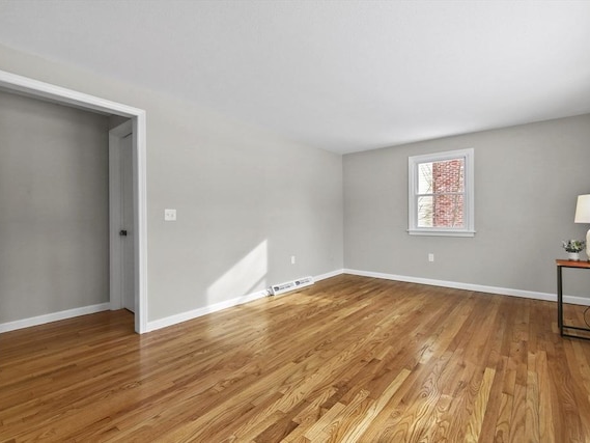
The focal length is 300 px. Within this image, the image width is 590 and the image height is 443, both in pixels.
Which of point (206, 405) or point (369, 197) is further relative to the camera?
point (369, 197)

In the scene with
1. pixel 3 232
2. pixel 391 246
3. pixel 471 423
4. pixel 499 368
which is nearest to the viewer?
pixel 471 423

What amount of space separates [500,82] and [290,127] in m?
2.44

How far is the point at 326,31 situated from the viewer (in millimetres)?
2013

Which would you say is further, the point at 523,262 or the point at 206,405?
the point at 523,262

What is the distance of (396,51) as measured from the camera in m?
2.23

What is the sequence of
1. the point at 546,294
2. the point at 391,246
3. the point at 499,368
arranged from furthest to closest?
1. the point at 391,246
2. the point at 546,294
3. the point at 499,368

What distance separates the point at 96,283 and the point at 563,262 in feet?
16.8

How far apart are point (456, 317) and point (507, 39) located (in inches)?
102

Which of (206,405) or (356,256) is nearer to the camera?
(206,405)

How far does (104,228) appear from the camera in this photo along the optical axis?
12.8ft

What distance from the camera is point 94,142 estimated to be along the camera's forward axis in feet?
12.5

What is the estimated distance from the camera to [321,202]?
537cm

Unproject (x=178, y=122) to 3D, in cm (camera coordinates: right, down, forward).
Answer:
(-124, -106, 330)

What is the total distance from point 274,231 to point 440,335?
2.56 metres

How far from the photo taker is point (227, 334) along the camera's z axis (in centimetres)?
291

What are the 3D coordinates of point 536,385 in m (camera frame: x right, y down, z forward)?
(1.56, 1.06, 1.87)

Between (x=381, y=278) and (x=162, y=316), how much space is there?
11.7 feet

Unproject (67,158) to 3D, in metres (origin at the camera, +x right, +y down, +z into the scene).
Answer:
(-2.61, -0.73, 3.61)

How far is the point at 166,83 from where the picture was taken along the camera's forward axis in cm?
289

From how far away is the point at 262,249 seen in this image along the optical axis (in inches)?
168

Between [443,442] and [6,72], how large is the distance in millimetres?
3633

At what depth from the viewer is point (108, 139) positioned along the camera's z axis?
3.92 metres
